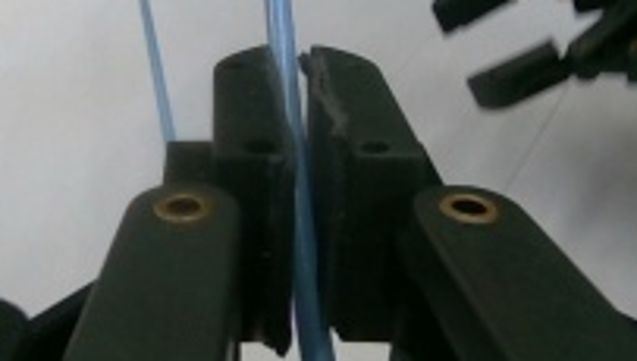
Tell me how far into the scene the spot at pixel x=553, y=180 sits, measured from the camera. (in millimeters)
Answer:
Roughly 403 millimeters.
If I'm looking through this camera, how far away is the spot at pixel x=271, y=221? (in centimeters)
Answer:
I'd say 8.8 centimeters.
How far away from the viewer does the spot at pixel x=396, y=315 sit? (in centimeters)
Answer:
About 8.8 centimeters from the camera.
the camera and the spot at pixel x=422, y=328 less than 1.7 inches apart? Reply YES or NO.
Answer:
NO.
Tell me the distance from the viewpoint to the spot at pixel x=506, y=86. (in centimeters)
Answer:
About 30.9 centimeters.
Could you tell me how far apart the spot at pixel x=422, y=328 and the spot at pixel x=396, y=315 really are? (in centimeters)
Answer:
Looks like 0.8 centimeters.
